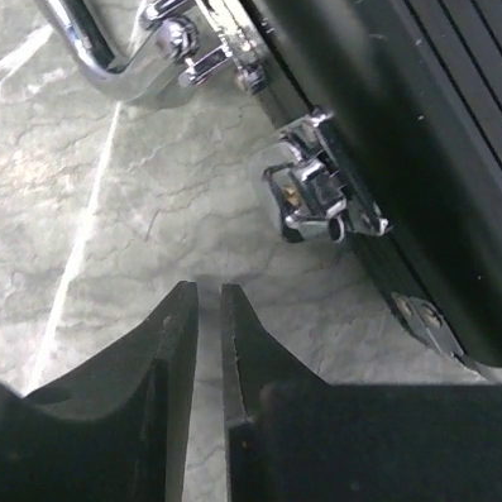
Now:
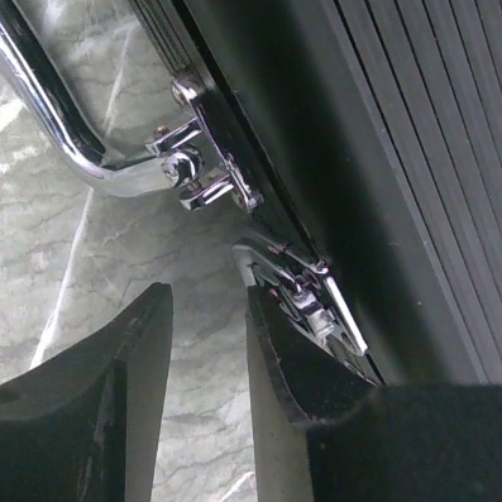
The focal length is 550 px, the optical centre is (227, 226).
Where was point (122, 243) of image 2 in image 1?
[147, 170]
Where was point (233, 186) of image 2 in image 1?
[229, 57]
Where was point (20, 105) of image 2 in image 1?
[50, 30]
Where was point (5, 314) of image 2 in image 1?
[31, 238]
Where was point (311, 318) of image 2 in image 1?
[318, 187]
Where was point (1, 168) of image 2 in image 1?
[32, 90]
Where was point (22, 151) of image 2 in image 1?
[51, 73]
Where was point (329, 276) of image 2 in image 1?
[326, 123]
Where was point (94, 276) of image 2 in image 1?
[119, 204]
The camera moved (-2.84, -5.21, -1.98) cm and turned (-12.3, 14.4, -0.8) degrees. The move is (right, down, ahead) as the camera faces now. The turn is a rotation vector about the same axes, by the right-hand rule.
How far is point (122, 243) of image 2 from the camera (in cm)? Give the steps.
Same point in image 1: (147, 170)
Lens distortion: small
Corrected for the turn = (147, 170) rotated by (12.3, -14.4, 0.8) degrees = (-10, 34)
Parallax in y = 34 - 243 = -209 px
Pixels from centre = 34 - 226 = -192 px
Depth = (focal length * move down - pixels from centre * move ahead) / parallax = (550 * (-5.21) - (-192) * (-1.98)) / (-209) = (-2865.5 - 380.16) / (-209) = -3245.66 / (-209) = 15.5 cm
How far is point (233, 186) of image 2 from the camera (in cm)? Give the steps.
Same point in image 1: (229, 57)
Lens distortion: small
Corrected for the turn = (229, 57) rotated by (12.3, -14.4, 0.8) degrees = (84, -94)
Parallax in y = -94 - 186 = -280 px
Pixels from centre = -94 - 226 = -320 px
Depth = (focal length * move down - pixels from centre * move ahead) / parallax = (550 * (-5.21) - (-320) * (-1.98)) / (-280) = (-2865.5 - 633.6) / (-280) = -3499.1 / (-280) = 12.5 cm
